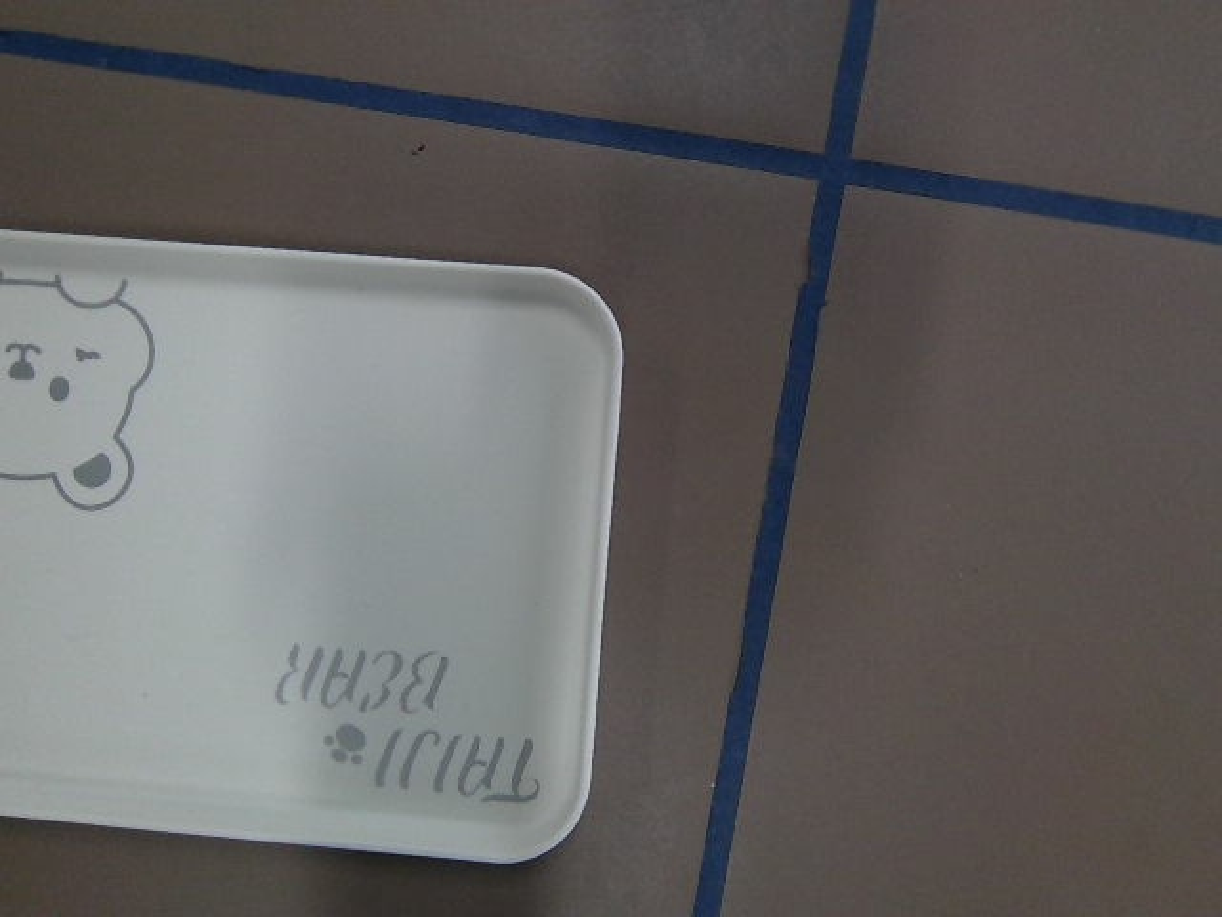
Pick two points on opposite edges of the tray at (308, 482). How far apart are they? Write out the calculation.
True size ≈ 22.6 cm
Edges: (273, 840), (314, 255)
Apparent size = √((314 - 273)² + (840 - 255)²) = 586 px
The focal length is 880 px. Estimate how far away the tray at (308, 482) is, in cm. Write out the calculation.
Depth = focal length × true size / apparent size = 880 × 22.6 / 586 = 33.9 cm
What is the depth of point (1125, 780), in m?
0.340
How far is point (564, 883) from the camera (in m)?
0.344
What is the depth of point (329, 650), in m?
0.344
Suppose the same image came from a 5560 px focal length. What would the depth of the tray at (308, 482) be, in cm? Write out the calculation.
Depth = focal length × true size / apparent size = 5560 × 22.6 / 586 = 214.4 cm
